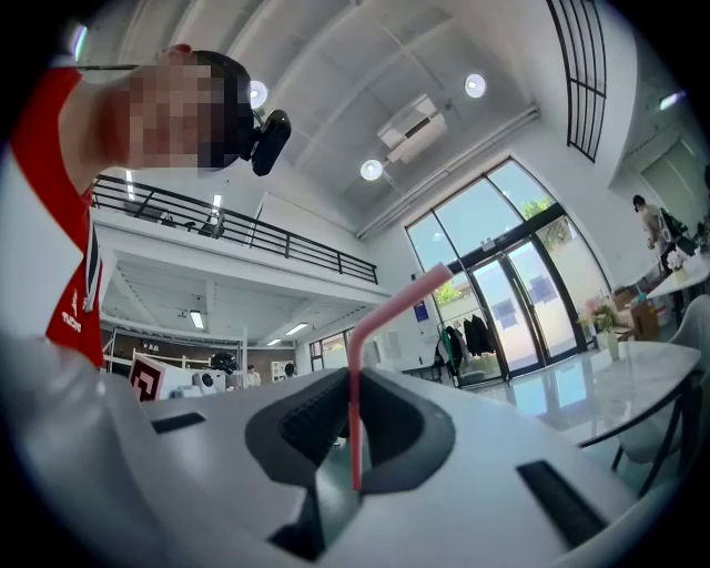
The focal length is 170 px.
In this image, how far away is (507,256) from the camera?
2.721 m

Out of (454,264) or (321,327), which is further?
(321,327)

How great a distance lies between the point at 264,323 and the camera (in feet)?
14.398

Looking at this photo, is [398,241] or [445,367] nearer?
[445,367]

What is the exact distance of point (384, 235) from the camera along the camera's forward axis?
4.782 metres

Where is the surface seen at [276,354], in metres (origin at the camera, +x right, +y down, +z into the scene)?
(-3.421, 3.022, 6.343)

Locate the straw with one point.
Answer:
(383, 316)

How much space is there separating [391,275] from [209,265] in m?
3.825

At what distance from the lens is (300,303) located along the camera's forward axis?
3647 millimetres

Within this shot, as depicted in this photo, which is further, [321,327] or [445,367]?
[321,327]

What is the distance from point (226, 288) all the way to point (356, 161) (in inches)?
172.34

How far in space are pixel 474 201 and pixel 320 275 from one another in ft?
13.161

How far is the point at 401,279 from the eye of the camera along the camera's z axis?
13.471 feet

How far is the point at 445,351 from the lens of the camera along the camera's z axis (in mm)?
2799

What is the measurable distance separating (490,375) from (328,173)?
20.252 feet

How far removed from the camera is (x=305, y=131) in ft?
10.128

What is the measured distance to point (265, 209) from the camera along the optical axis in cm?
328.1

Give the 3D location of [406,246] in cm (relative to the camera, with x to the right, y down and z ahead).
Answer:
(125.5, -93.1, 417.6)
